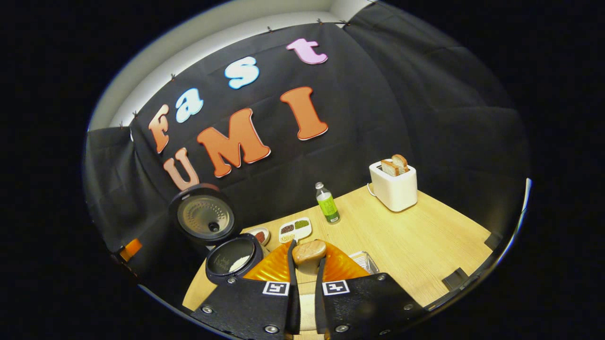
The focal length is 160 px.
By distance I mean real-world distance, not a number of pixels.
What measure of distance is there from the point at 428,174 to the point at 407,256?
66.7cm

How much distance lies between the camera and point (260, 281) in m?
0.07

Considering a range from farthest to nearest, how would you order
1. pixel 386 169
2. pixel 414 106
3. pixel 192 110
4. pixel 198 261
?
1. pixel 198 261
2. pixel 192 110
3. pixel 414 106
4. pixel 386 169

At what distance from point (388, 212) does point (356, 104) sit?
0.64 meters

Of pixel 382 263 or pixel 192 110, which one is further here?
pixel 192 110

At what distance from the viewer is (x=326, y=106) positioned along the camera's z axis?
28.33 inches

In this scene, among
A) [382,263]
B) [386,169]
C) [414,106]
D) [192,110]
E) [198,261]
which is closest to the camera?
[382,263]

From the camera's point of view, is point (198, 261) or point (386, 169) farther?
point (198, 261)

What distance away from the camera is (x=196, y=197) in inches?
14.70

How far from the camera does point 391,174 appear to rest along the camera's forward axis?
1.591 ft

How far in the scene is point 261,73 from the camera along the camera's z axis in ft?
2.10

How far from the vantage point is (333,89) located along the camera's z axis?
688 millimetres

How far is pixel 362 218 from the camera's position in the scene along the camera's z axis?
558 mm

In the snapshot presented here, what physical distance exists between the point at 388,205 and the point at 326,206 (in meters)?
0.25

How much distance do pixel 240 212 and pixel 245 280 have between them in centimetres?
89.6

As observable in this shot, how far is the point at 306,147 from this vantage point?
30.56 inches

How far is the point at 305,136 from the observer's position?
761 millimetres

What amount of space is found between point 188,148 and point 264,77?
0.65 metres

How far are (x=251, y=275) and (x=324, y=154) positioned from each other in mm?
758

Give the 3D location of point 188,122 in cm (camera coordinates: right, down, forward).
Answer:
(-69.2, -35.0, 66.4)

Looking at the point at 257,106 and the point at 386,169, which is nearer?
the point at 386,169

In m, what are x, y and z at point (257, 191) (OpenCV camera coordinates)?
(-0.259, 0.117, 0.819)

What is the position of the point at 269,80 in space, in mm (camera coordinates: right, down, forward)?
(-183, -569, 658)
